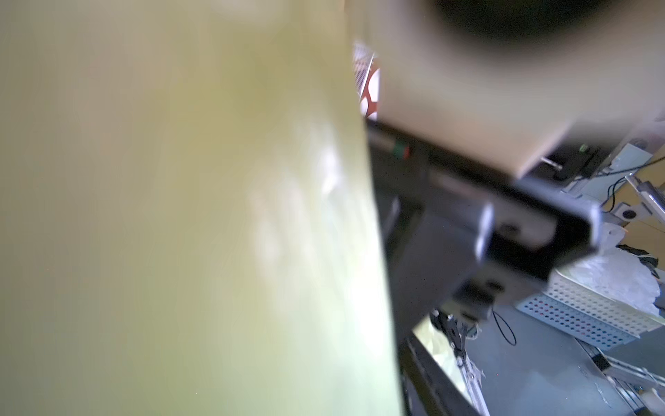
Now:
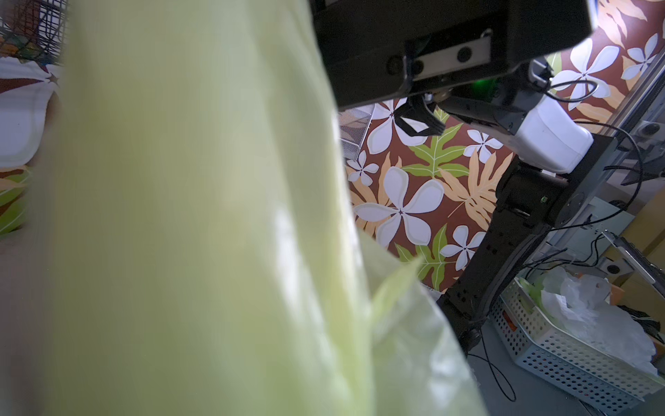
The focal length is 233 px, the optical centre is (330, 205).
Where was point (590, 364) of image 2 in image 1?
[591, 307]
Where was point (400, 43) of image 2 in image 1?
moved
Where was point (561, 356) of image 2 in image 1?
[563, 301]
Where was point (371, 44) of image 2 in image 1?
moved
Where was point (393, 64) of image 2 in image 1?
moved
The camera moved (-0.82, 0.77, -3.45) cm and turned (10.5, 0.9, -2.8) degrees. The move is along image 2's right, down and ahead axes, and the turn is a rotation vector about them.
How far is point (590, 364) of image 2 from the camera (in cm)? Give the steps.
In image 1: (591, 307)
Lens distortion: small, but non-square pixels can throw off triangulation
Depth by eye ≈ 57.6 cm
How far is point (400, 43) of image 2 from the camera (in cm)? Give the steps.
In image 1: it moved, so can't triangulate
Depth by eye ≈ 9.9 cm
